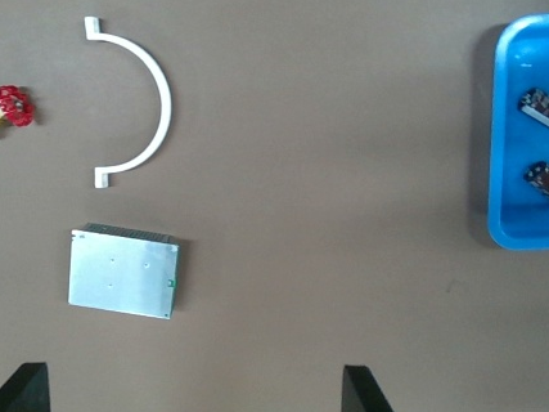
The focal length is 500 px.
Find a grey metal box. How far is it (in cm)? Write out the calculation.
Location: (124, 268)
Opposite edges: (71, 262), (176, 278)
Apparent size = √((176 - 71)² + (278 - 262)²) = 106 px
Actual size ≈ 12.9 cm
Depth = focal length · actual size / apparent size = 500 · 12.9 / 106 = 60.8 cm
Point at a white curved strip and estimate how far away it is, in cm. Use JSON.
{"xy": [91, 23], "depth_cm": 56.6}
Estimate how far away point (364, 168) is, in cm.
60.5
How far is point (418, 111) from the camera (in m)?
0.59
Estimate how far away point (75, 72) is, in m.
0.60
